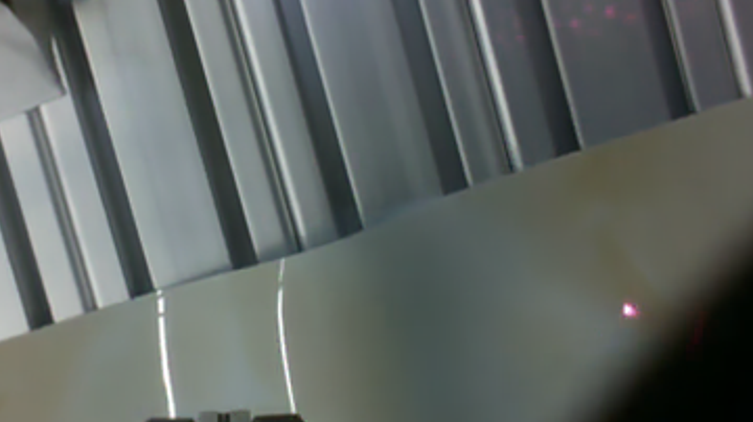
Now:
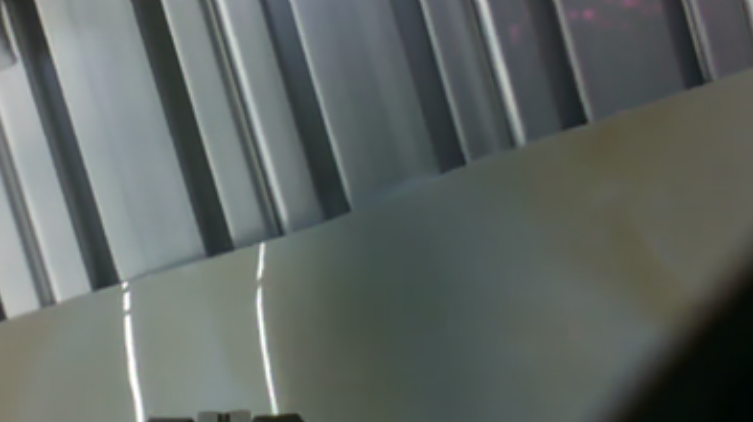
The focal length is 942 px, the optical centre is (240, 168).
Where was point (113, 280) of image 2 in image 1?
[149, 289]
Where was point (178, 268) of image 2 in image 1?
[208, 278]
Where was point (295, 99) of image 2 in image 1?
[314, 127]
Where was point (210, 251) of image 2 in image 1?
[236, 264]
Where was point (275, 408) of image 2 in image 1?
[293, 408]
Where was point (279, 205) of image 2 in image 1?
[298, 222]
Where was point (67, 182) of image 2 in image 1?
[109, 201]
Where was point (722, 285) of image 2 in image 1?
[703, 297]
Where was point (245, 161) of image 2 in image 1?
[269, 183]
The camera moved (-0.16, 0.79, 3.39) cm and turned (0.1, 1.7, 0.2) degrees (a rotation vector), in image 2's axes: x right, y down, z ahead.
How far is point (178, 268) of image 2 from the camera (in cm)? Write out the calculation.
Match in image 1: (208, 278)
Lens distortion: small
Corrected for the turn = (208, 278) rotated by (-0.1, -1.7, -0.2) degrees = (180, 280)
Parallax in y = 280 - 268 = 12 px
Pixels from centre = 280 - 168 = 112 px
Depth = (focal length * move down - pixels from centre * move ahead) / parallax = (942 * 0.79 - 112 * 3.39) / 12 = (744.18 - 379.68) / 12 = 364.5 / 12 = 30.4 cm
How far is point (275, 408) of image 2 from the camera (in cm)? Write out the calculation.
Match in image 1: (293, 408)
Lens distortion: small
Corrected for the turn = (293, 408) rotated by (-0.1, -1.7, -0.2) degrees = (266, 409)
Parallax in x = 266 - 275 = -9 px, too small to triangulate
Estimated depth: about 30.7 cm
